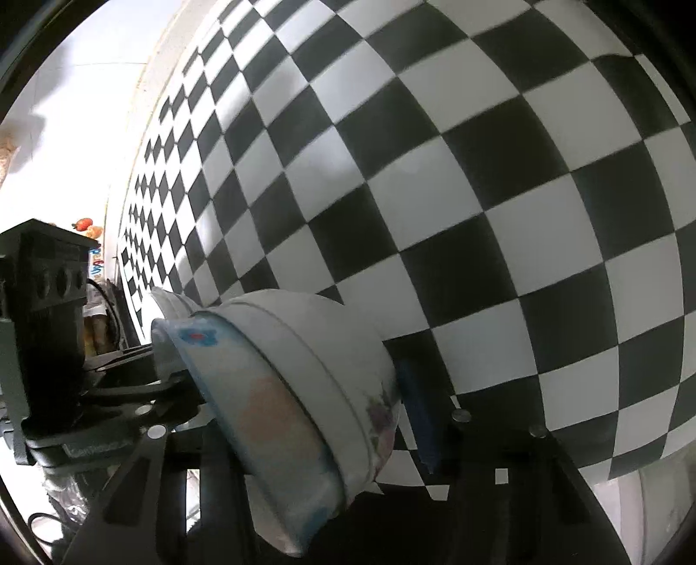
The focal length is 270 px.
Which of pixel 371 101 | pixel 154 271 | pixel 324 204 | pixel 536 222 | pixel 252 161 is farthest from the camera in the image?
pixel 154 271

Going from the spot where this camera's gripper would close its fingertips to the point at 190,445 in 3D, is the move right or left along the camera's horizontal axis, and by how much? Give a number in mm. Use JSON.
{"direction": "left", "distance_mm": 49}

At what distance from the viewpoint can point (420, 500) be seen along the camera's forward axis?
0.526ft

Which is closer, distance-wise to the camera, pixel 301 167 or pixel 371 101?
pixel 371 101

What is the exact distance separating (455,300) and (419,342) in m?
0.029

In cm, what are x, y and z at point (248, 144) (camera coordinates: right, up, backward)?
(-7.2, 11.0, -16.4)

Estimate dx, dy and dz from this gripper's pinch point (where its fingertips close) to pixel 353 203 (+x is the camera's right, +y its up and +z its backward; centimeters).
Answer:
(0.3, 8.2, -0.1)

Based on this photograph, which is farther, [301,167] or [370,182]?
[301,167]

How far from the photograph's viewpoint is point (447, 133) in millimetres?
93

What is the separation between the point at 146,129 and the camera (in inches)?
11.58

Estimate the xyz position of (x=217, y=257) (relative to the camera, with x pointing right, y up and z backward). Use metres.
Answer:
(-0.118, 0.032, -0.223)

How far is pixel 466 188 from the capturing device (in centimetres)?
9.7

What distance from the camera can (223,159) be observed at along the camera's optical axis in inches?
7.30

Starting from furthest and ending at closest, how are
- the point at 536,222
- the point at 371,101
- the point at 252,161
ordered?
the point at 252,161 → the point at 371,101 → the point at 536,222

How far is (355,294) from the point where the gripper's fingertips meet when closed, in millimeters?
39

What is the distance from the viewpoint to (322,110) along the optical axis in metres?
0.124

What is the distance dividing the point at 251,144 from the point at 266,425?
180mm

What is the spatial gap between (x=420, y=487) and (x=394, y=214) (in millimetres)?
190

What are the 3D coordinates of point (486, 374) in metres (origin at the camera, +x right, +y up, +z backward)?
(0.068, -0.039, -0.112)

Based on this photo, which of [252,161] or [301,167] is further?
[252,161]

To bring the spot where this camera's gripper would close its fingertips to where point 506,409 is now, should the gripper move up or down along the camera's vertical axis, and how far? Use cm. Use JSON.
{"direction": "down", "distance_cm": 2.3}

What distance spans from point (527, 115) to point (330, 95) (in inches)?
3.99

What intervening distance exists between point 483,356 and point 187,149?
0.319 metres

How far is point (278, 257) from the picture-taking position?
0.173 meters

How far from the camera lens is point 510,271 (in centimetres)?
9.6

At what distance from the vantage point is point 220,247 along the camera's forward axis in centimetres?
21.5

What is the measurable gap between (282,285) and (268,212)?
51mm
